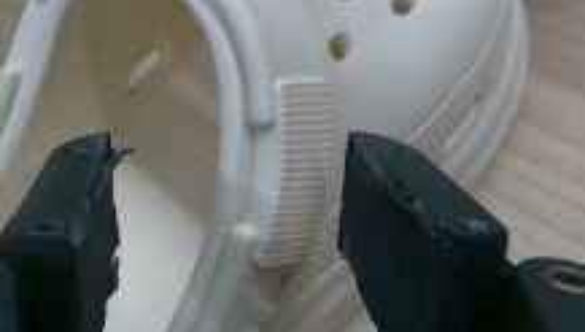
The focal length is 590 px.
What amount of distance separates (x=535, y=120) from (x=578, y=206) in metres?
0.031

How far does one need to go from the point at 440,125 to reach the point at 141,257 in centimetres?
10.3

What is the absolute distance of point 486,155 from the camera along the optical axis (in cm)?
19.4

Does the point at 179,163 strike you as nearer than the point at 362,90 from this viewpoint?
No

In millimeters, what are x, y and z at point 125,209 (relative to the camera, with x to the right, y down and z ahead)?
(-60, 16, 205)

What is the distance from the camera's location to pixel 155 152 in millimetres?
215

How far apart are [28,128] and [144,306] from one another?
68mm

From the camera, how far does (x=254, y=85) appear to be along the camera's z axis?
123mm

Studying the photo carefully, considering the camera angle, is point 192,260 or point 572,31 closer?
point 192,260

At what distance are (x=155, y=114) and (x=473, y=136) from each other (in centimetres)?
11.2

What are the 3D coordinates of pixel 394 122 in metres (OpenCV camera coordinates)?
(0.025, -0.011, 0.155)

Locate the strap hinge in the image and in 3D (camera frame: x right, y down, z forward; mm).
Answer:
[287, 166], at (-2, 0, 126)

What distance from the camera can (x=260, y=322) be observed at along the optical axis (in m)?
0.141

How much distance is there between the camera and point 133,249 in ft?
0.645

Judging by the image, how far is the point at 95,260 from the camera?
7.8 cm

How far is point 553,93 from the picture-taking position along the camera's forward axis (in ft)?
0.684

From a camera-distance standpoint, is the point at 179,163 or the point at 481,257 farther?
the point at 179,163

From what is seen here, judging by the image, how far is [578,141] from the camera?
0.199 m
